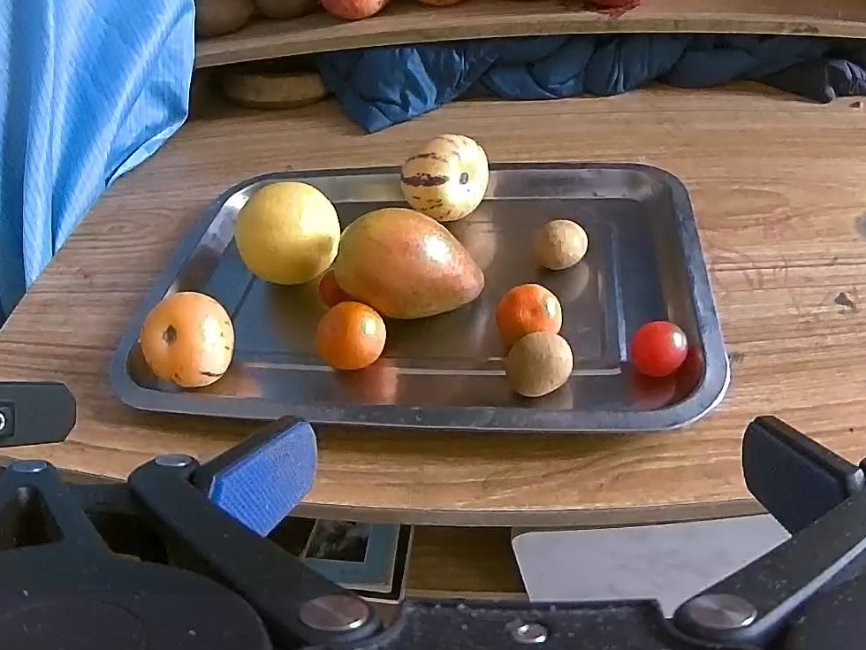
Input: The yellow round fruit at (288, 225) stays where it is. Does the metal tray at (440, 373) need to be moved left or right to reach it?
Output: left
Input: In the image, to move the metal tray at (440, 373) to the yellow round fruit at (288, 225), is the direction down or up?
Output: up
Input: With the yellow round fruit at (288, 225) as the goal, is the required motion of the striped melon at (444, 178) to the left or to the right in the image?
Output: left
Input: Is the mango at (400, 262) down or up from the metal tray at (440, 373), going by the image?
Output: up
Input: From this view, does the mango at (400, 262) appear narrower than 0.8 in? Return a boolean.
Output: false
